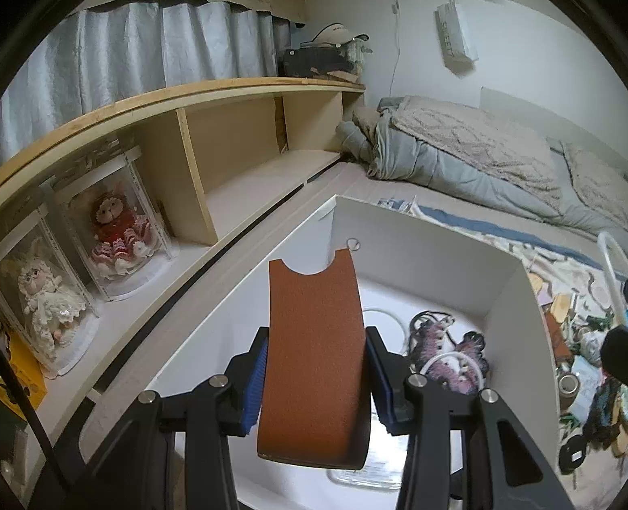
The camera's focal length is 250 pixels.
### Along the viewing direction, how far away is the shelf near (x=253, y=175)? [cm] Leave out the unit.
72.6

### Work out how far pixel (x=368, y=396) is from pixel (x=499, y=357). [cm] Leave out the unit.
23.3

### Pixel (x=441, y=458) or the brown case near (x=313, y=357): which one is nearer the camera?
pixel (x=441, y=458)

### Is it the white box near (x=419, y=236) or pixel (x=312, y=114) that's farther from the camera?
pixel (x=312, y=114)

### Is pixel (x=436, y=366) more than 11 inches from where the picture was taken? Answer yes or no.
no

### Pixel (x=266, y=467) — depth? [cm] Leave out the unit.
14.9

